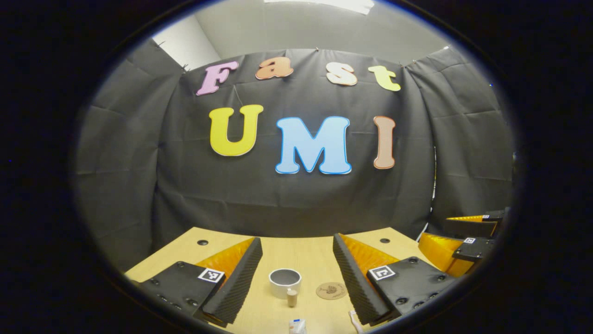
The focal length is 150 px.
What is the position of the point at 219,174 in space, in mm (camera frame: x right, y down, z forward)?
(-398, 20, 692)

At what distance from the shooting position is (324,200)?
751 millimetres

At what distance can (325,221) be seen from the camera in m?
0.76

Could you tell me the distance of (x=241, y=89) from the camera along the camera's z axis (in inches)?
26.85

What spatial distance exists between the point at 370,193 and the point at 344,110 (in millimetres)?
542

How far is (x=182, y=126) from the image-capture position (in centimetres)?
65.5

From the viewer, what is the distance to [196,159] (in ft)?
2.21

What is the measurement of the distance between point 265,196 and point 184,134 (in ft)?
2.08

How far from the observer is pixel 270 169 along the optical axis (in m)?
0.72

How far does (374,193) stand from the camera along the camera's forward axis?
2.444 ft

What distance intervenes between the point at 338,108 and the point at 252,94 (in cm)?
48.3

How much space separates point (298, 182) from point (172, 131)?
85.3 cm

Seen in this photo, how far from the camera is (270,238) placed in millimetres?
664

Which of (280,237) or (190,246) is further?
(280,237)

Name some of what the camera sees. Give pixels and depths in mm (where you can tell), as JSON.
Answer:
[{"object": "cup", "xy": [285, 282]}, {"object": "toothpaste", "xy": [297, 325]}, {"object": "toothbrush", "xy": [356, 321]}, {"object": "desktop", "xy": [296, 253], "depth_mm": 535}, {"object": "coaster", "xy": [331, 291]}]

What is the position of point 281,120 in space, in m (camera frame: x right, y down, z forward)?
(-0.075, -0.284, 0.695)

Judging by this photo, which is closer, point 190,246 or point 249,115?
point 190,246
